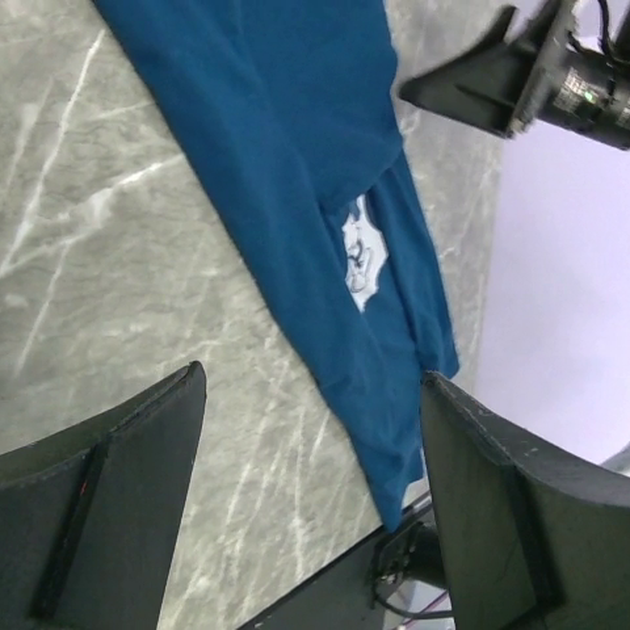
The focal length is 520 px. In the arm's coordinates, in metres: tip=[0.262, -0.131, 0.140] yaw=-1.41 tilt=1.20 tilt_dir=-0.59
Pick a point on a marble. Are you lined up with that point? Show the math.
Marble: at (78, 268)
Spot straight below the gripper: (49, 337)
Offset right in the image ≈ 0.014 m
Offset up in the image ≈ 0.029 m
Image right, in the arm's axes = (cos(yaw), sin(yaw)) = (cos(-1.41), sin(-1.41)) = (0.160, -0.987)
Image up, in the arm's axes = (-sin(yaw), cos(yaw)) = (0.987, 0.160)
Move = offset right * image right + offset up * image up = 0.014 * (0.160, -0.987) + 0.029 * (0.987, 0.160) = (0.031, -0.009) m
Target = tip + move = (0.262, -0.131) + (0.031, -0.009) = (0.293, -0.140) m
Distance to move = sqrt(0.031^2 + (-0.009)^2) = 0.032 m
Lined up (within 0.02 m)? 0.032 >= 0.02, so no
